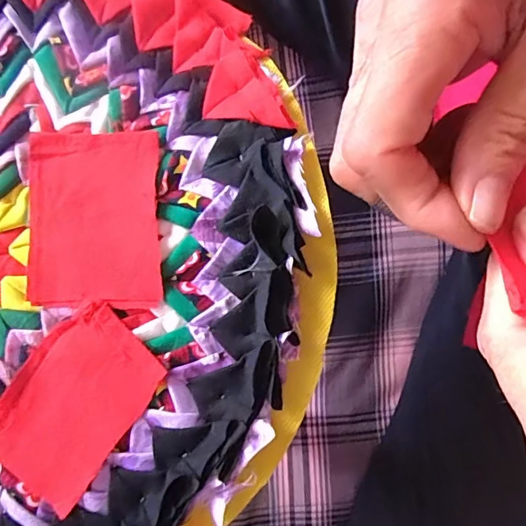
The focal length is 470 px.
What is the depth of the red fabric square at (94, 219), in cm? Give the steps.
Edge pixels: (120, 131), (120, 308)
Real size ≈ 7.3 cm
Apparent size = 308 − 131 = 177 px
Distance from the camera = focal length × real size / apparent size = 470 × 7.3 / 177 = 19.4 cm
